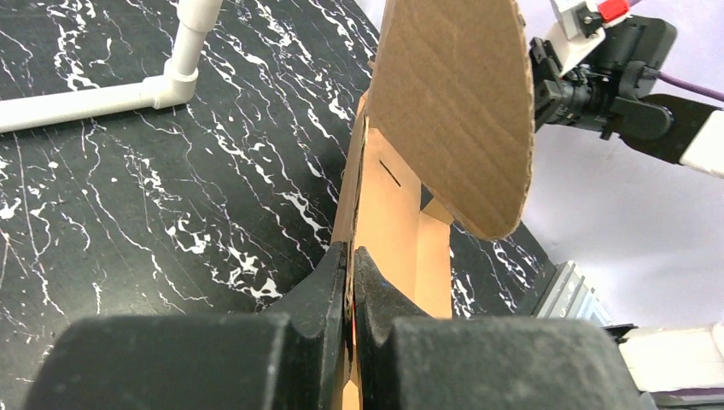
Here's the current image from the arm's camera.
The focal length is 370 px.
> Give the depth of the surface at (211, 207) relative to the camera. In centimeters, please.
roughly 39.6 centimeters
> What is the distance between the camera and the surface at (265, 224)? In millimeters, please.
roughly 420 millimeters
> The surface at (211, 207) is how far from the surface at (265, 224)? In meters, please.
roughly 0.061 meters
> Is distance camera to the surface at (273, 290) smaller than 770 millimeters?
yes
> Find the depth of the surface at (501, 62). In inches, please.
roughly 2.6 inches
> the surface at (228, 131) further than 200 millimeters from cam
yes
